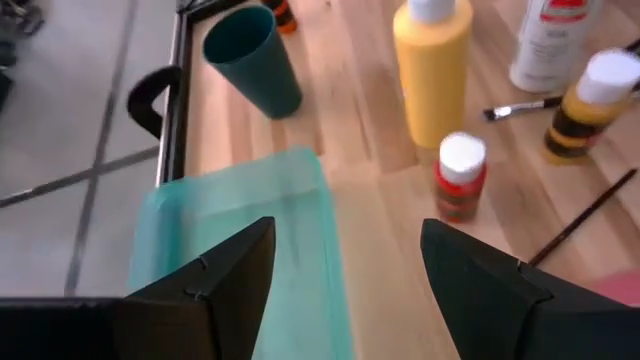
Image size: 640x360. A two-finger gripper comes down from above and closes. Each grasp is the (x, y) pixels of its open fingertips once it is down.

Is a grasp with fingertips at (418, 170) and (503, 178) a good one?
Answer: Yes

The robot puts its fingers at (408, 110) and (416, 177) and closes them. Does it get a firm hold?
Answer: No

